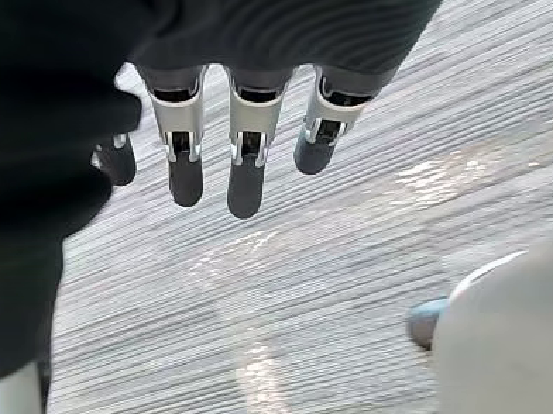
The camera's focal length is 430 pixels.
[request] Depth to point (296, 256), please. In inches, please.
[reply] 23.3
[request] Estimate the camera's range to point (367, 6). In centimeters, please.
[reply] 6.7
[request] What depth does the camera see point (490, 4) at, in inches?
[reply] 22.9
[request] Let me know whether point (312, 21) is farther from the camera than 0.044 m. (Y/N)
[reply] Y.
